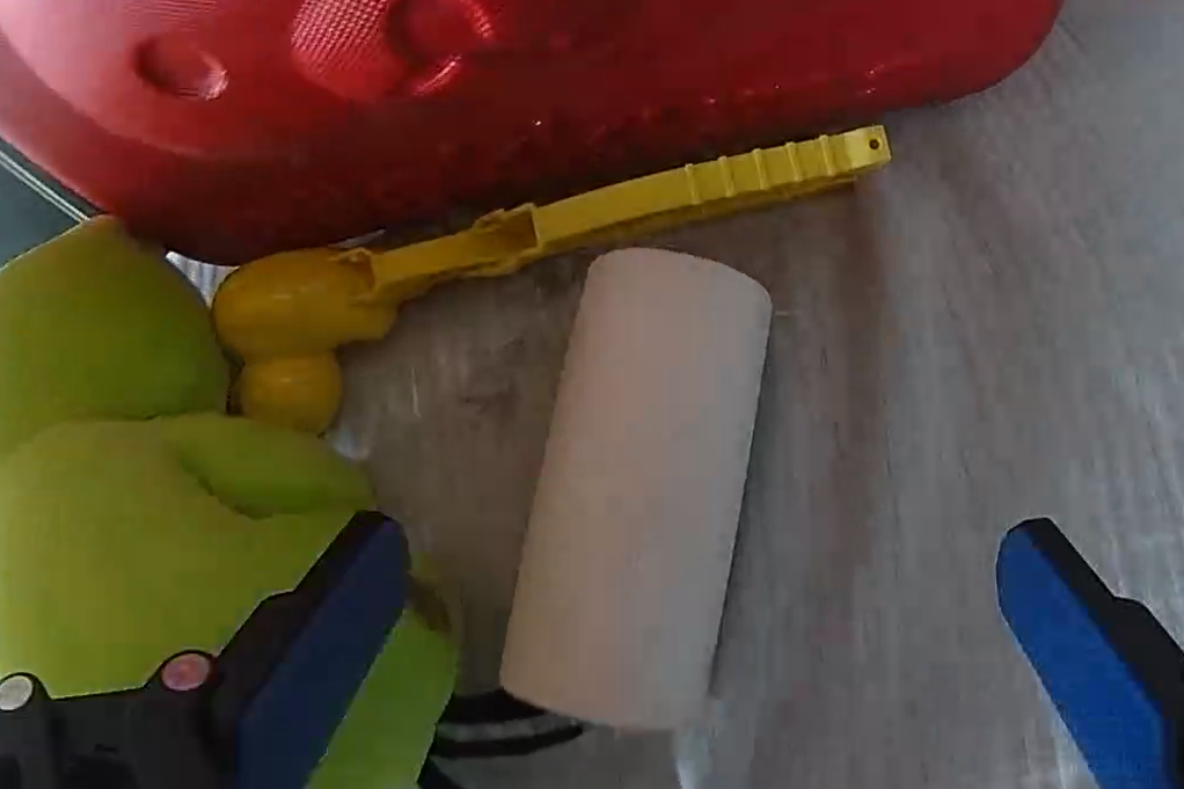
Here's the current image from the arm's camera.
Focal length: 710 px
**Judging by the photo, is the green plush toy more to the left or more to the right than the white paper roll?**
Left

**Does the white paper roll have a width above 0.08 metres? (Y/N)**
N

